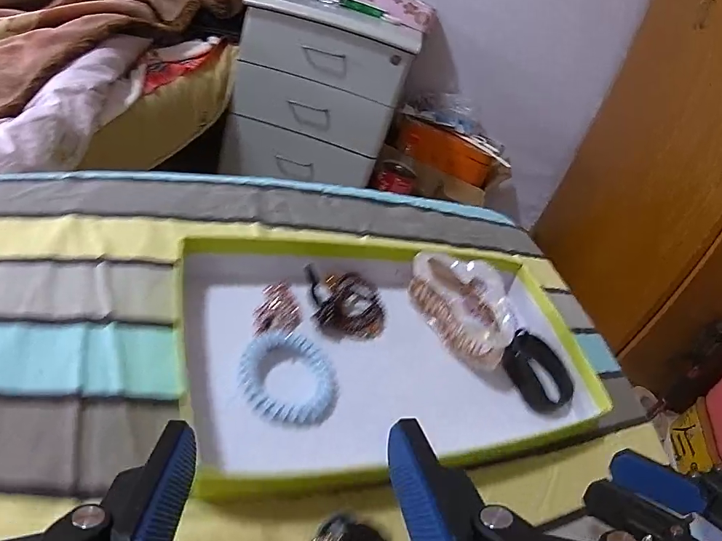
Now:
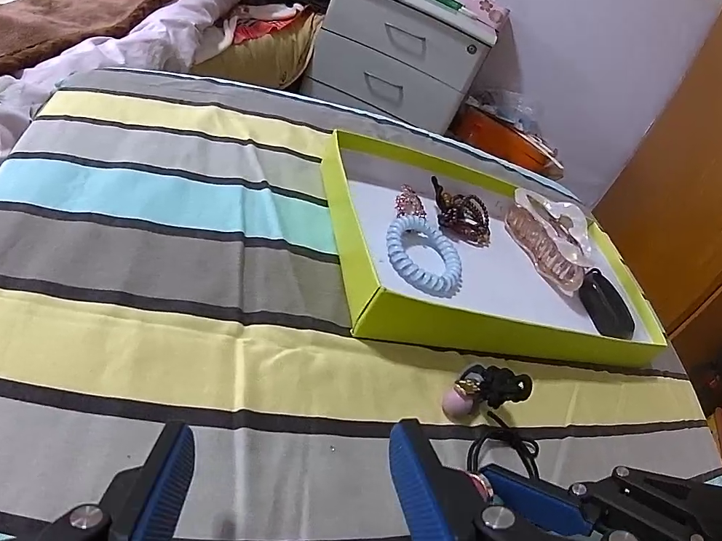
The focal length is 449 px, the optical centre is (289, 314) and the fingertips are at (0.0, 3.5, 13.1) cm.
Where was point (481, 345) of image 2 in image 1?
[354, 478]
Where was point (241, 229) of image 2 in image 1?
[79, 385]
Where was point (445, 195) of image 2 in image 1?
[324, 285]
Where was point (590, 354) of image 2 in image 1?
[507, 451]
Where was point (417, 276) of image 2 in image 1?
[275, 411]
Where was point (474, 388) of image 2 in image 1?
out of view
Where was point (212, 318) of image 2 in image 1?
[50, 497]
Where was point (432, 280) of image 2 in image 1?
[294, 411]
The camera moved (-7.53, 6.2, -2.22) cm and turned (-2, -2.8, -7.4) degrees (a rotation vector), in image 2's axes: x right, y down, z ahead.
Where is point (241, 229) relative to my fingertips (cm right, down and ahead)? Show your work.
Same point in image 1: (79, 385)
Lens distortion: too large to triangulate
Depth ≈ 24.1 cm
Right of the camera = (x − centre x) × depth ÷ focal length = (241 − 289) × 24.1 ÷ 449 = -2.6 cm
Down from the camera = (y − centre y) × depth ÷ focal length = (229 − 314) × 24.1 ÷ 449 = -4.6 cm
From the fingertips = (right, down, depth) − fingertips = (-2.6, -4.6, 24.1) − (0.0, 3.5, 13.1) = (-2.6, -8.1, 11.0) cm
Between the fingers? no
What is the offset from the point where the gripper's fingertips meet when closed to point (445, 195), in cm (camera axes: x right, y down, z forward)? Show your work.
Same point in image 1: (324, 285)
Lens distortion: too large to triangulate
Depth ≈ 32.0 cm
Right of the camera ≈ 11.9 cm
Down from the camera ≈ -9.0 cm
From the fingertips = (right, down, depth) − fingertips = (11.9, -9.0, 32.0) − (0.0, 3.5, 13.1) = (11.9, -12.5, 18.9) cm
Between the fingers? no
